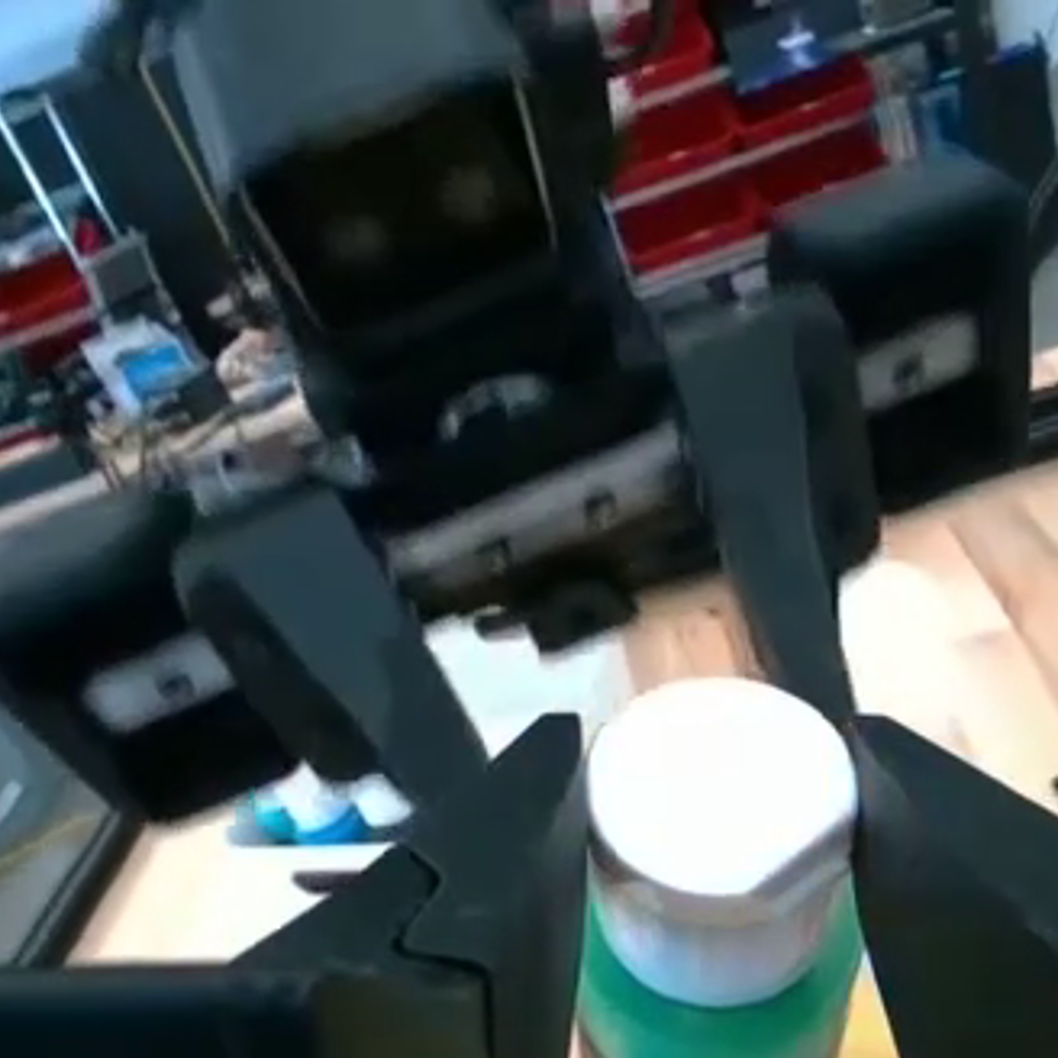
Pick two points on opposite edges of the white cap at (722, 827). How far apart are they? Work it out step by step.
Actual size: about 3.3 cm
Edges: (722, 678), (722, 1004)
Size in pixels = 1004 - 678 = 326 px
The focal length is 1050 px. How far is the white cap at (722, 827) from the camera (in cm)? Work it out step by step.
Depth = focal length * actual size / size in pixels = 1050 * 3.3 / 326 = 10.6 cm
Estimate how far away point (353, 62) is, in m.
0.144
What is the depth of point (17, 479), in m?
2.073
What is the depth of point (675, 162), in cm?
396.6
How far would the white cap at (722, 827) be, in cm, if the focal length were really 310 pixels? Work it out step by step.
Depth = focal length * actual size / size in pixels = 310 * 3.3 / 326 = 3.1 cm
